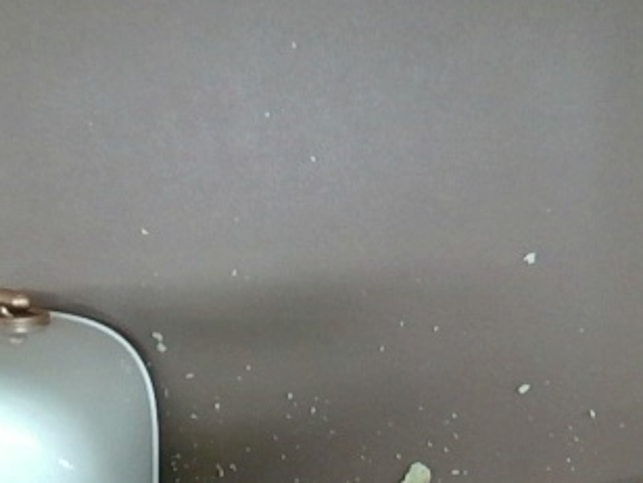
the spot at 216,419 camera depth ... 42 cm
depth reading for the spot at 614,103 ... 44 cm
the spot at 299,44 observed depth ... 42 cm
the spot at 155,19 depth estimate ... 41 cm
depth to the spot at 255,101 ... 42 cm
the spot at 472,435 depth estimate ... 44 cm
the spot at 255,101 → the spot at 614,103 length ... 18 cm
